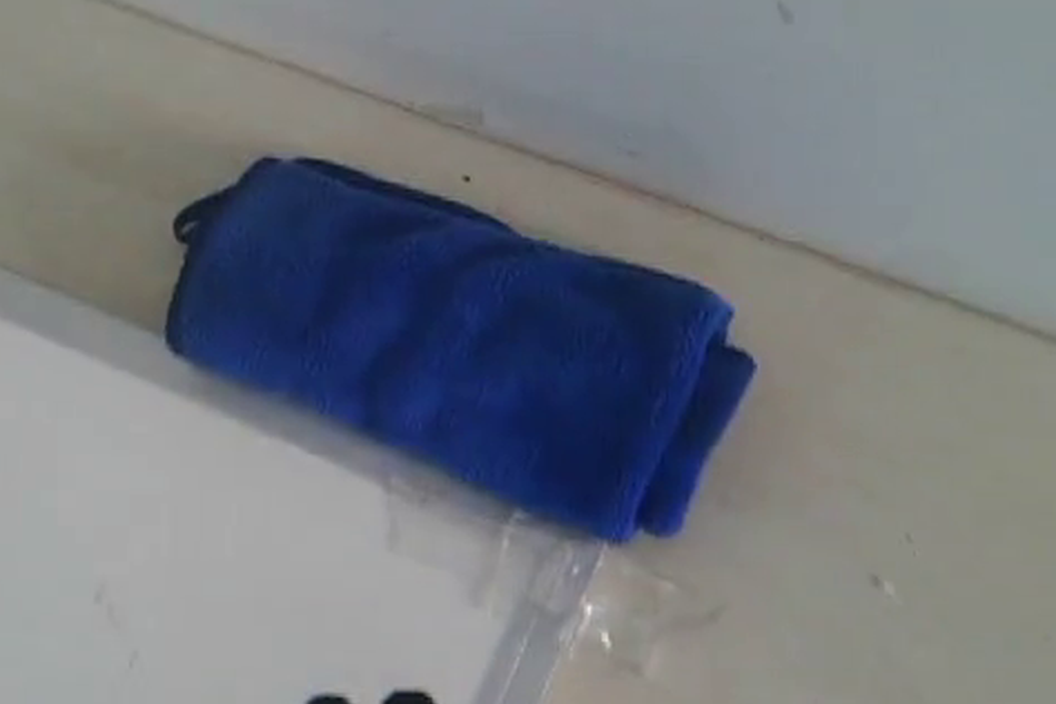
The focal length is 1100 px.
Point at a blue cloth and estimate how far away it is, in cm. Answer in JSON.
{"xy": [457, 346], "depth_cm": 28.5}
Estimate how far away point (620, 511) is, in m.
0.276
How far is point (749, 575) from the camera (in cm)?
29.8
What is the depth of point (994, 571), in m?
0.290
